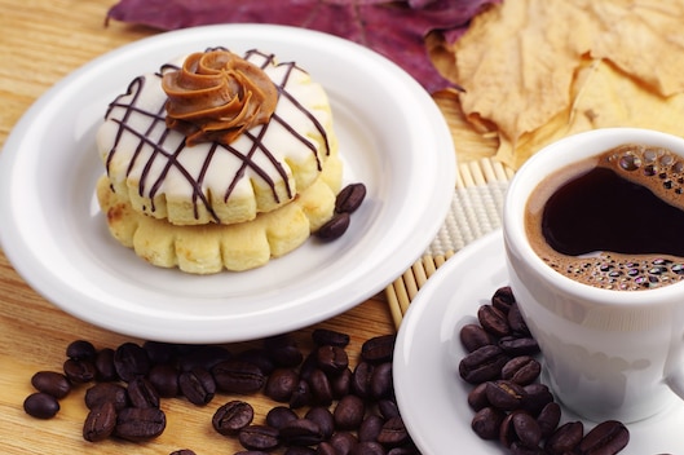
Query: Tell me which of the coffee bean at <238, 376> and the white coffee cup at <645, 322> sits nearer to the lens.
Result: the white coffee cup
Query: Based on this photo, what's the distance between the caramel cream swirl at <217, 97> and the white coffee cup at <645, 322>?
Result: 14.4 centimetres
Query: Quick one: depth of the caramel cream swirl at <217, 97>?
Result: 42.5 centimetres
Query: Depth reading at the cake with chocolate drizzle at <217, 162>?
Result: 42.3 centimetres
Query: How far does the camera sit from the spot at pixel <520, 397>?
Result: 37.8 centimetres
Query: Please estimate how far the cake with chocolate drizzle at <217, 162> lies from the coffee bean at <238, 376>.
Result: 6.0 centimetres
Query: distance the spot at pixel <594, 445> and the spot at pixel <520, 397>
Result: 2.2 centimetres
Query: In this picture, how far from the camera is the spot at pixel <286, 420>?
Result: 40.3 centimetres
